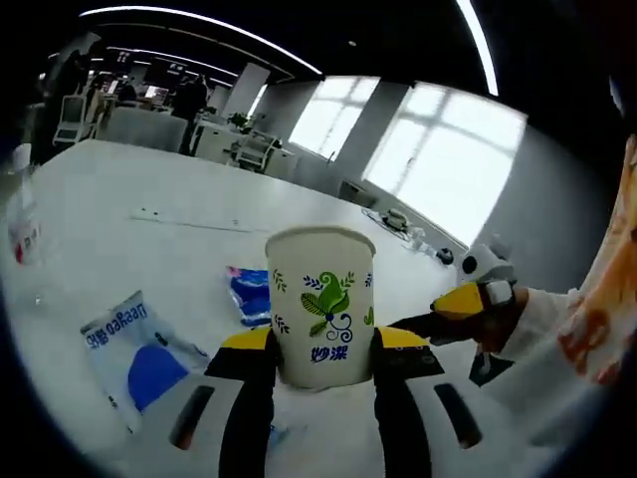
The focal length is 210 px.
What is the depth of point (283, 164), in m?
3.342
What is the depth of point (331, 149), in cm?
336.8
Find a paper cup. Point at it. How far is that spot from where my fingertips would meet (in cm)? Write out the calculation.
Where the fingertips would meet: pixel (320, 318), depth ≈ 12.4 cm
Paper cup: pixel (321, 298), depth ≈ 9.2 cm
Ahead = object depth - fingertip depth = 9.2 - 12.4 = -3.2 cm
Right of the fingertips ≈ 0.1 cm
Down from the fingertips ≈ -2.3 cm
Total distance = √(ahead² + right² + down²) = √((-3.2)² + 0.1² + (-2.3)²) = 3.9 cm
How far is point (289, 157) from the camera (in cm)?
332.7
